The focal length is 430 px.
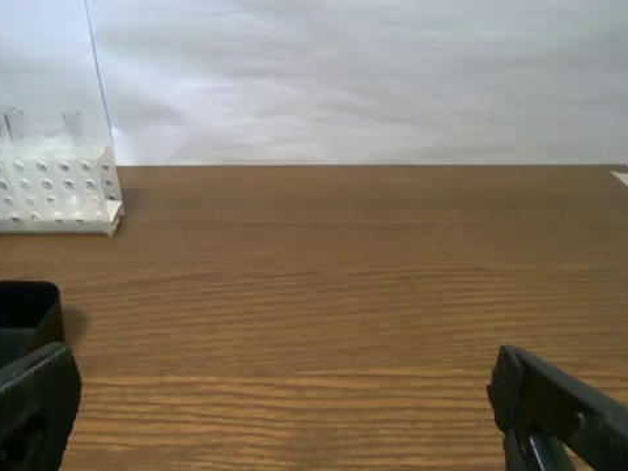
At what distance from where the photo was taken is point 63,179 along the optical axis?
406 millimetres

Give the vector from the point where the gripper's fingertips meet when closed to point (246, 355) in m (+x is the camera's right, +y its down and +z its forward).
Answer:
(-0.046, 0.061, 0.224)

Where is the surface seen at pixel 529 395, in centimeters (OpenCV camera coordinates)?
(4.0, 3.0, 8.1)

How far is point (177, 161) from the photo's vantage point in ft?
2.001

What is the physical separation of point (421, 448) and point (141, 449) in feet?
0.567

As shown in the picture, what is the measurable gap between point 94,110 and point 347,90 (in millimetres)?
344

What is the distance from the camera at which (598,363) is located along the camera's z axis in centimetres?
34.1

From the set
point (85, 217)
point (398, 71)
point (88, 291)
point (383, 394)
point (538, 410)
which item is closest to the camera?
point (538, 410)

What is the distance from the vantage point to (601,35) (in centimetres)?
59.3

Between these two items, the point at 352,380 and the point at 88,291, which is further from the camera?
the point at 88,291

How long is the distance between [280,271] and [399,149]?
0.324 m

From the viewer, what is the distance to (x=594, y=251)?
47.9cm

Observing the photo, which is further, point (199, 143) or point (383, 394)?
point (199, 143)

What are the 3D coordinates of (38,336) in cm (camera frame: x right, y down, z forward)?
(-18.2, 6.7, 26.8)

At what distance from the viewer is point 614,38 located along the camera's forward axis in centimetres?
59.8

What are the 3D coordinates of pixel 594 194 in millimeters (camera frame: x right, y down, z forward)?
(380, -56, 603)

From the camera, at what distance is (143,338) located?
0.327 meters

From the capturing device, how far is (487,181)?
0.616 m

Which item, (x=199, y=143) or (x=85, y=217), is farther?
(x=199, y=143)

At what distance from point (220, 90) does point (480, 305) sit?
41.5cm

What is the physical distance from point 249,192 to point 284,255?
143 millimetres

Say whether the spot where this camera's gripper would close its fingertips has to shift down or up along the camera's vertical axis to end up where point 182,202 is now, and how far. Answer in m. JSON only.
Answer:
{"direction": "up", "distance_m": 0.071}

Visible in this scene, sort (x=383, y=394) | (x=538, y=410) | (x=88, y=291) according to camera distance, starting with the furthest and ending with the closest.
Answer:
(x=88, y=291)
(x=383, y=394)
(x=538, y=410)

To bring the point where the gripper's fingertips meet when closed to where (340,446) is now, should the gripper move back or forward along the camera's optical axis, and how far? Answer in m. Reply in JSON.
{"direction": "forward", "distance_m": 0.167}

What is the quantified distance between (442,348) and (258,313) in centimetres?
15.2

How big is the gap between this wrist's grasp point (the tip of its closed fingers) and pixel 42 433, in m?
0.051

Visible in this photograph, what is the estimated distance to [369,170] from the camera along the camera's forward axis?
0.626m
